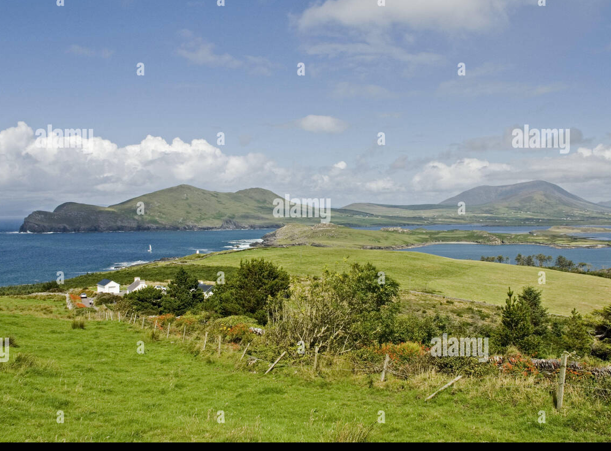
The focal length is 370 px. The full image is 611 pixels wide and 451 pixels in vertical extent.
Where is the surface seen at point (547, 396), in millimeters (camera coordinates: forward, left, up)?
(13135, -8693, -6186)

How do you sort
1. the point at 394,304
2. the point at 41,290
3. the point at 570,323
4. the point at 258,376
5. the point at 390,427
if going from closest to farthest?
the point at 390,427
the point at 258,376
the point at 570,323
the point at 394,304
the point at 41,290

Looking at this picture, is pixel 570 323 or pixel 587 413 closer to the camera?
pixel 587 413

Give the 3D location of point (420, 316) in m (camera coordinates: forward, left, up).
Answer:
(55.80, -17.58, -14.06)

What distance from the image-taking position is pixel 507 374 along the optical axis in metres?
15.4

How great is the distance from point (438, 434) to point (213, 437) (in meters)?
6.71

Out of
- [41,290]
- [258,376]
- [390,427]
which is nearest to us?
[390,427]

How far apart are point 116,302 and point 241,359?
3658 cm

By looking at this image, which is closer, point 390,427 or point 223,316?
point 390,427

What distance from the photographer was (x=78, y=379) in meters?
15.3

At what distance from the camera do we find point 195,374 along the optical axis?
60.2 feet

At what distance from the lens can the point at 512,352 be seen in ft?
69.3

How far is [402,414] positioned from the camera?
1288 cm

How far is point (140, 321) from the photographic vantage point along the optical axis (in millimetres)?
35113

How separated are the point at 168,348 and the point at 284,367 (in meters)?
9.23

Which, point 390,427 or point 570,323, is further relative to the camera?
point 570,323

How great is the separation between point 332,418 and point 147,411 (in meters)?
6.42

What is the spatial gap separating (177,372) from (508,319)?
102 ft

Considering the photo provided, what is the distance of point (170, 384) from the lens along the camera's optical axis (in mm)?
16127

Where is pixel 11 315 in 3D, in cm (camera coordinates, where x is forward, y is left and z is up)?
(2994, 2440, -750)

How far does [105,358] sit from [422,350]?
1734cm

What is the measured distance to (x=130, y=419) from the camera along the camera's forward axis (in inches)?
441

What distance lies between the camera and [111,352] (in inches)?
848
